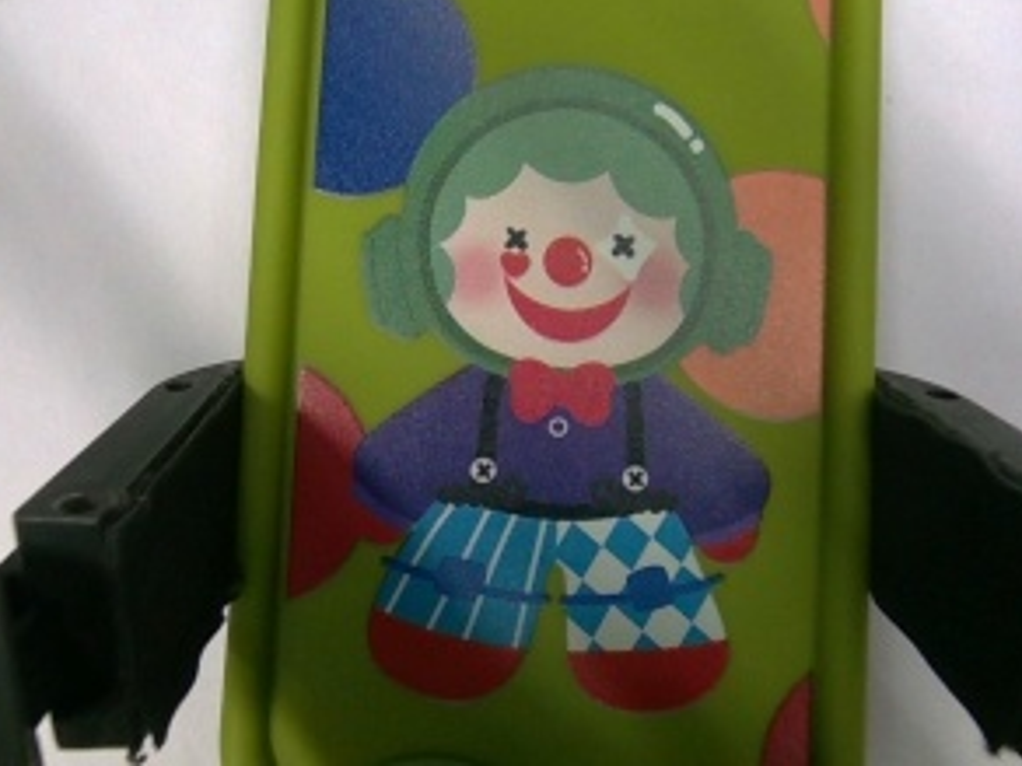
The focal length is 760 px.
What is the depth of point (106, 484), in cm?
6.1
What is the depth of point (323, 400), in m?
0.082
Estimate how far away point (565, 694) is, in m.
0.079
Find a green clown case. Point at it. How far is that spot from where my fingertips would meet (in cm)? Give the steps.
Where the fingertips would meet: at (530, 390), depth ≈ 11.2 cm
Green clown case: at (558, 330), depth ≈ 8.2 cm
Ahead = object depth − fingertip depth = 8.2 − 11.2 = -3.0 cm
Right of the fingertips ≈ 0.1 cm
Down from the fingertips ≈ -0.8 cm
Total distance = √(ahead² + right² + down²) = √((-3.0)² + 0.1² + (-0.8)²) = 3.1 cm
